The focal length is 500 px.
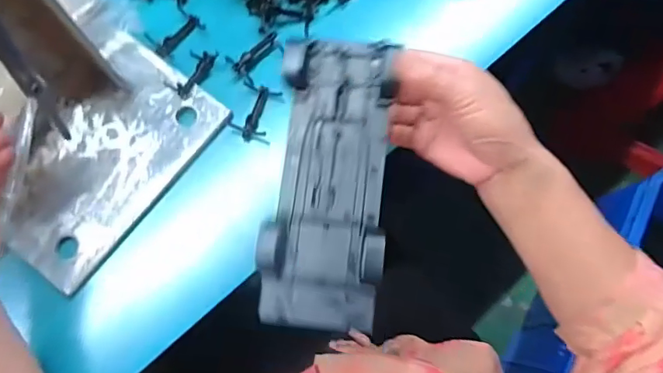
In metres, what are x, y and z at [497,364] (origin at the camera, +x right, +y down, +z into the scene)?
(0.161, 0.173, 0.486)

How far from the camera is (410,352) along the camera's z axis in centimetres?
47.9

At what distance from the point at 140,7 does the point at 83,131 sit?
0.13 m

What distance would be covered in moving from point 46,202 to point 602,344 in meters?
0.43

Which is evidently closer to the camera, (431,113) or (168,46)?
(431,113)

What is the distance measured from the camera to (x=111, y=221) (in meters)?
0.40

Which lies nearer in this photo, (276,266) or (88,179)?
(276,266)

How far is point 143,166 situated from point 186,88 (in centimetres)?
7.7

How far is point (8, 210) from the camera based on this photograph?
39.7 cm

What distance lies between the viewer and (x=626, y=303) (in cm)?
33.6

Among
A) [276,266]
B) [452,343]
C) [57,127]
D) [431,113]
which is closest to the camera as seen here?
[276,266]

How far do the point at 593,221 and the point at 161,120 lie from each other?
346 millimetres

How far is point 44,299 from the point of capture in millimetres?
396

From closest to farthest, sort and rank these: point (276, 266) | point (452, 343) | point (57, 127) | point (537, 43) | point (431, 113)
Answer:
point (276, 266), point (431, 113), point (57, 127), point (452, 343), point (537, 43)

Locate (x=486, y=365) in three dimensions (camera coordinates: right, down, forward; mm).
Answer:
(147, 170, 475)

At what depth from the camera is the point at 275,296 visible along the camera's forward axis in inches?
12.59

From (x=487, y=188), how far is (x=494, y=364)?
0.690 ft

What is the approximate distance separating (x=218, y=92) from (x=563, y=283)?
0.32 meters

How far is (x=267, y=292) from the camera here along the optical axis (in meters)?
0.32

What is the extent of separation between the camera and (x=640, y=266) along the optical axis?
0.35 metres

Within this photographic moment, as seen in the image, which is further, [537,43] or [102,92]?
[537,43]

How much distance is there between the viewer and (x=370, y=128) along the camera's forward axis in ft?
1.12

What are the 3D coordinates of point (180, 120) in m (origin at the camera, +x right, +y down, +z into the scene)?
(-0.129, -0.056, 0.428)
